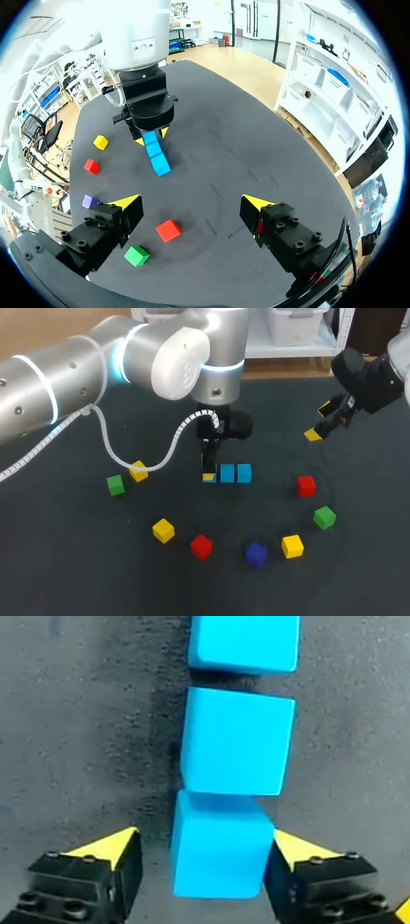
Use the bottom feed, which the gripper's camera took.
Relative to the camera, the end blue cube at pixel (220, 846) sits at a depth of 9 centimeters.
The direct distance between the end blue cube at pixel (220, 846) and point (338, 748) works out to 7 centimeters.
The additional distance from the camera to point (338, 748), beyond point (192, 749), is 4 centimeters.
